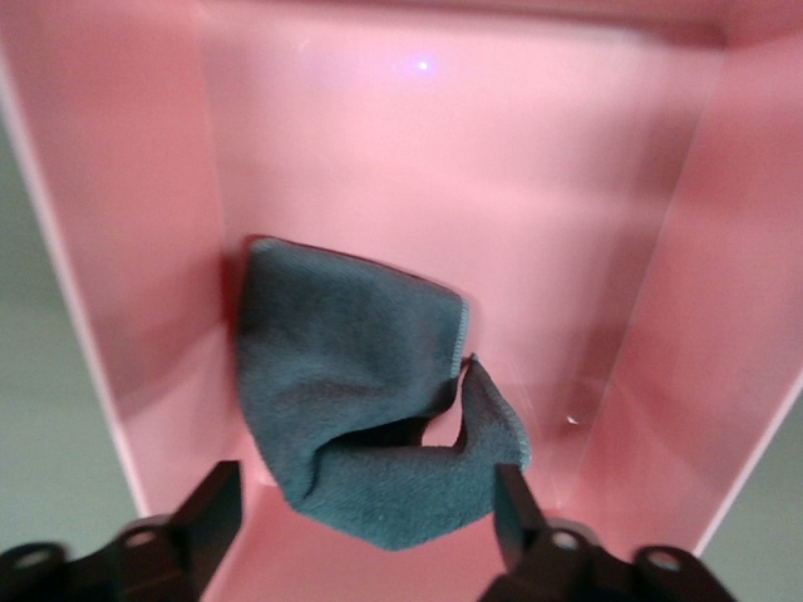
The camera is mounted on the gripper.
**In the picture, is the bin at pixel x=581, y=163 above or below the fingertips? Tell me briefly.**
The bin at pixel x=581, y=163 appears above the fingertips in the picture.

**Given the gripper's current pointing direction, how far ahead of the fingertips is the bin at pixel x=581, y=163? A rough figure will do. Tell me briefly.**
7 centimeters in the pointing direction.

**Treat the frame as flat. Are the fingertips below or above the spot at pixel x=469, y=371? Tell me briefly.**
In the frame, the fingertips are below the spot at pixel x=469, y=371.

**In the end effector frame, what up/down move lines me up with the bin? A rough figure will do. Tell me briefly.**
Looks like 12 centimeters up.

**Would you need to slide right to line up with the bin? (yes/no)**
Yes

